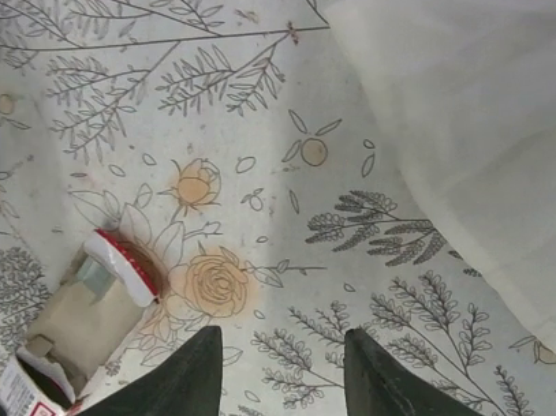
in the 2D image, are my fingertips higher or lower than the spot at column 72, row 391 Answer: higher
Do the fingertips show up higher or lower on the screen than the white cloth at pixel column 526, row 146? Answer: lower
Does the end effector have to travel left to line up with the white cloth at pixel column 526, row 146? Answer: no
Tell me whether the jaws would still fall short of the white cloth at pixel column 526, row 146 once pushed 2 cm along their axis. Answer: yes
